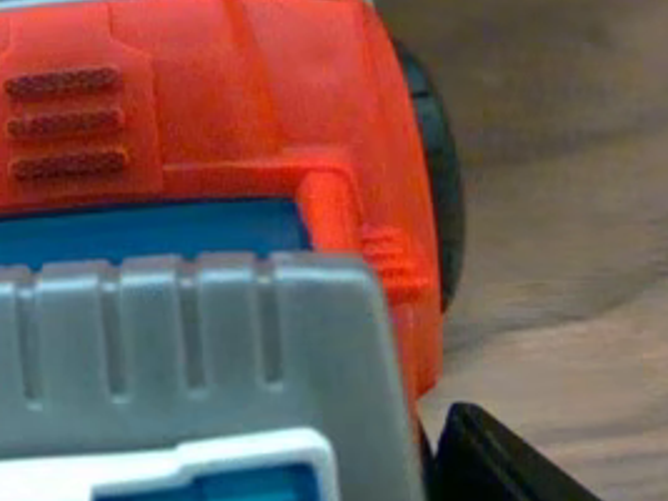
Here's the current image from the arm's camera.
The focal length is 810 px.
For this image, is the camera closer to point 594,91 or not, when compared with point 101,176?
No
Which is nearer to us in this shot, point 78,13 or point 661,101?
Point 78,13
If I'm looking through this camera, how far away is the red toy truck at 116,174?
Around 6.8cm
From the camera's viewpoint, is point 273,196 closer in than point 664,78?
Yes
Estimate, in the real 3D scene, the distance from point 101,176 to point 664,78.
Around 8.6cm
How much distance separates the camera from point 626,467?
Around 14.0cm
